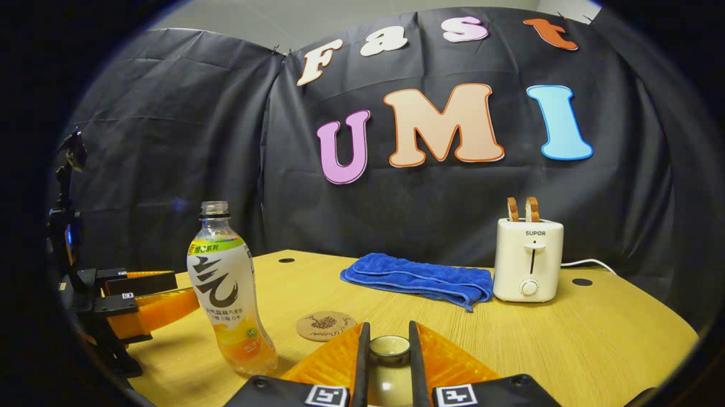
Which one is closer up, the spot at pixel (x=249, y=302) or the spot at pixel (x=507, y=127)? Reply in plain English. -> Of the spot at pixel (x=249, y=302) and the spot at pixel (x=507, y=127), the one in front from the camera's view is the spot at pixel (x=249, y=302).
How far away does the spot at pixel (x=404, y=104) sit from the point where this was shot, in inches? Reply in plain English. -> The picture puts the spot at pixel (x=404, y=104) at a depth of 30 inches.
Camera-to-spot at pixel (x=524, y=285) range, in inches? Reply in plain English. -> From the viewpoint of this photo, the spot at pixel (x=524, y=285) is 12 inches away.
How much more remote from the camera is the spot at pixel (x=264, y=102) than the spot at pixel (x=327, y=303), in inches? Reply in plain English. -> Measured from the camera, the spot at pixel (x=264, y=102) sits behind the spot at pixel (x=327, y=303) by 30 inches.
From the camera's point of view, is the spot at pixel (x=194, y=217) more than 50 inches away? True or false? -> false
